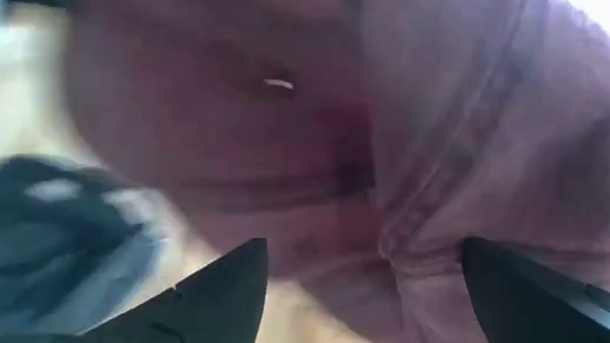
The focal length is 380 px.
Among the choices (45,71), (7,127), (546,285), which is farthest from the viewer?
(45,71)

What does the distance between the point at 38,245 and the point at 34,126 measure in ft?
0.617

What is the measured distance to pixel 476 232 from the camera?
0.340ft

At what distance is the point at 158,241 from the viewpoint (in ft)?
1.474

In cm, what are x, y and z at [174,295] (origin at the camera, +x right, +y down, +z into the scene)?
(-2.4, 2.3, 7.1)

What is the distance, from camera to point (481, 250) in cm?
9.2

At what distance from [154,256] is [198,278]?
0.392 m

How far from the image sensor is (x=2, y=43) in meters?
0.601

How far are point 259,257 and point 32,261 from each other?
409 millimetres

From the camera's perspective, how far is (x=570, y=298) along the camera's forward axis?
0.209 ft

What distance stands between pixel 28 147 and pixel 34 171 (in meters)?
0.109

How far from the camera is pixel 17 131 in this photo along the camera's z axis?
510 millimetres

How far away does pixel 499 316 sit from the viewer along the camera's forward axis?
0.083 m

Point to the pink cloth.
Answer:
(470, 176)

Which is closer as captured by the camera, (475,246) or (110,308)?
(475,246)

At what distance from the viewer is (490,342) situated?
0.087 meters

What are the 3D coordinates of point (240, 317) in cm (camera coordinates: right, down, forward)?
(-1.4, 3.2, 8.3)

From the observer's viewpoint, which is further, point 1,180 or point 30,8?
point 30,8
